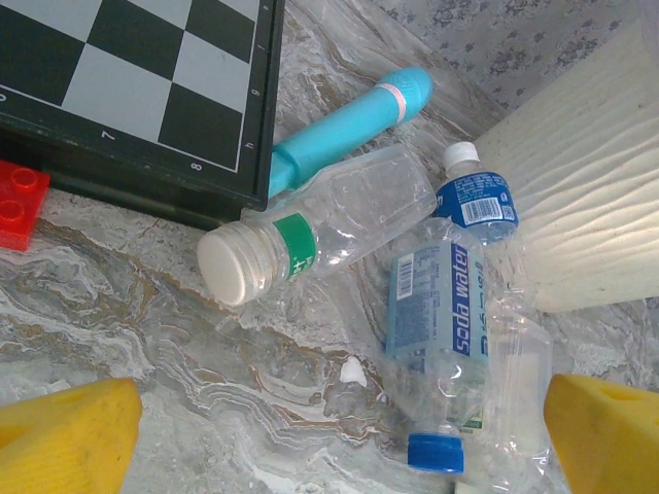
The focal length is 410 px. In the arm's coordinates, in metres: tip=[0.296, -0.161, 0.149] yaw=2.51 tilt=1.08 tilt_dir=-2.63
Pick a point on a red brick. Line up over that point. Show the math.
Red brick: pixel (21, 200)
Where the gripper would land: (167, 428)
Error right in the image ~ -0.082 m
Error up in the image ~ 0.083 m
Image right, in the arm's axes = (cos(yaw), sin(yaw)) = (cos(2.51), sin(2.51)) = (-0.807, 0.590)
Image up, in the arm's axes = (-sin(yaw), cos(yaw)) = (-0.590, -0.807)
Move = error right * image right + error up * image up = -0.082 * (-0.807, 0.590) + 0.083 * (-0.590, -0.807) = (0.017, -0.115) m
New position = tip + move = (0.296, -0.161) + (0.017, -0.115) = (0.313, -0.276) m
Distance to move = sqrt(0.017**2 + (-0.115)**2) = 0.116 m
Already lined up (within 0.02 m)? 0.116 >= 0.02, so no
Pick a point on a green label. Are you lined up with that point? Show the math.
Green label: pixel (296, 243)
Where the gripper would land: (167, 428)
Error right in the image ~ 0.034 m
Error up in the image ~ 0.087 m
Image right, in the arm's axes = (cos(yaw), sin(yaw)) = (cos(2.51), sin(2.51)) = (-0.807, 0.590)
Image up, in the arm's axes = (-sin(yaw), cos(yaw)) = (-0.590, -0.807)
Move = error right * image right + error up * image up = 0.034 * (-0.807, 0.590) + 0.087 * (-0.590, -0.807) = (-0.079, -0.050) m
New position = tip + move = (0.296, -0.161) + (-0.079, -0.050) = (0.217, -0.211) m
Distance to move = sqrt((-0.079)**2 + (-0.050)**2) = 0.093 m
Lined up (within 0.02 m)? 0.093 >= 0.02, so no
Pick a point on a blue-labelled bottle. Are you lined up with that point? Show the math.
Blue-labelled bottle: pixel (475, 196)
Where the gripper would land: (167, 428)
Error right in the image ~ 0.195 m
Error up in the image ~ 0.179 m
Image right, in the arm's axes = (cos(yaw), sin(yaw)) = (cos(2.51), sin(2.51)) = (-0.807, 0.590)
Image up, in the arm's axes = (-sin(yaw), cos(yaw)) = (-0.590, -0.807)
Move = error right * image right + error up * image up = 0.195 * (-0.807, 0.590) + 0.179 * (-0.590, -0.807) = (-0.263, -0.029) m
New position = tip + move = (0.296, -0.161) + (-0.263, -0.029) = (0.033, -0.190) m
Distance to move = sqrt((-0.263)**2 + (-0.029)**2) = 0.265 m
Lined up (within 0.02 m)? 0.265 >= 0.02, so no
